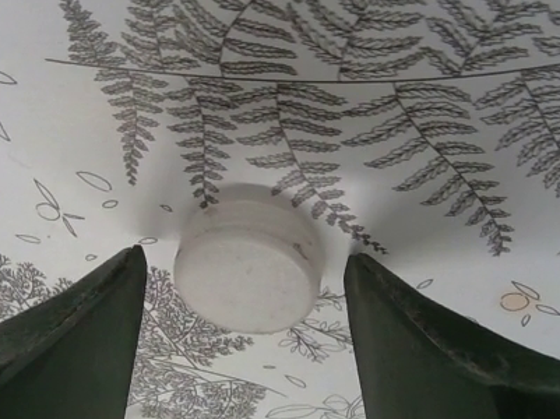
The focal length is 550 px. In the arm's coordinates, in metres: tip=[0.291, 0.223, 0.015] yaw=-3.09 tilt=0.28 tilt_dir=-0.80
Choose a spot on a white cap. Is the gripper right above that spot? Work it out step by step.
White cap: pixel (247, 263)
Spot straight below the gripper: (243, 261)
Gap right in the image ≈ 0.002 m
Gap up in the image ≈ 0.007 m
Image right, in the arm's axes = (cos(yaw), sin(yaw)) = (cos(-3.09), sin(-3.09)) = (-0.999, -0.052)
Image up, in the arm's axes = (-sin(yaw), cos(yaw)) = (0.052, -0.999)
Move = gap right * image right + gap up * image up = 0.002 * (-0.999, -0.052) + 0.007 * (0.052, -0.999) = (-0.002, -0.007) m
New position = tip + move = (0.291, 0.223) + (-0.002, -0.007) = (0.289, 0.216) m
Length of the move = sqrt((-0.002)^2 + (-0.007)^2) = 0.007 m
Lined up (within 0.02 m)? 0.007 < 0.02, so yes
